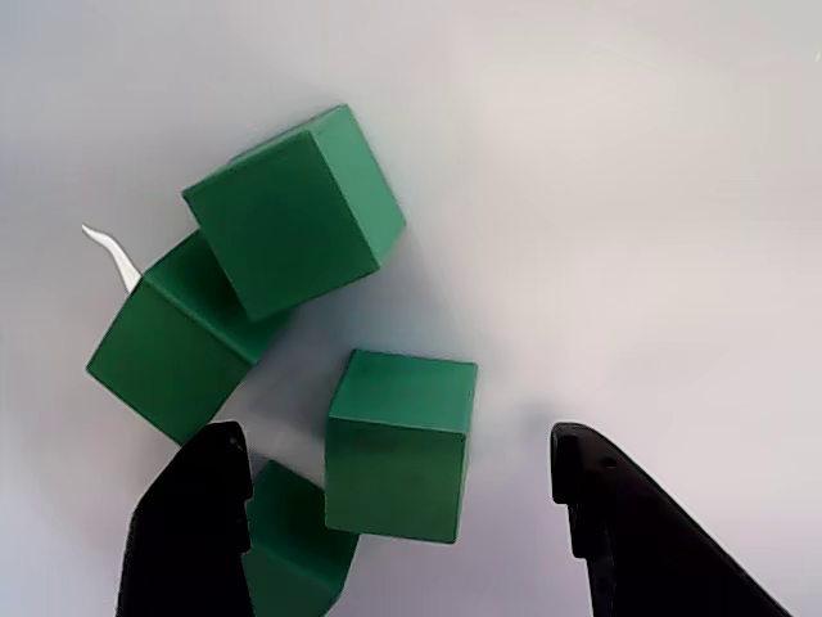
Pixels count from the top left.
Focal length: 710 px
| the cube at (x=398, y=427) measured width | 21 mm |
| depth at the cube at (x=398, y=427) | 99 mm |
